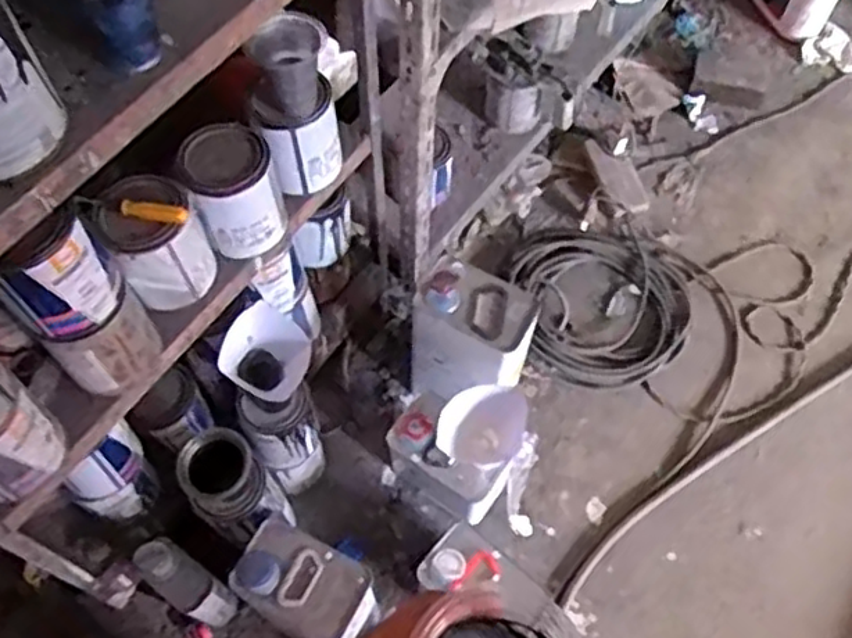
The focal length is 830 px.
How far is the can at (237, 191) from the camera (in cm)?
101.9
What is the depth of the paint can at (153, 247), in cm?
98.3
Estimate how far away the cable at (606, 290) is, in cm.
156.8
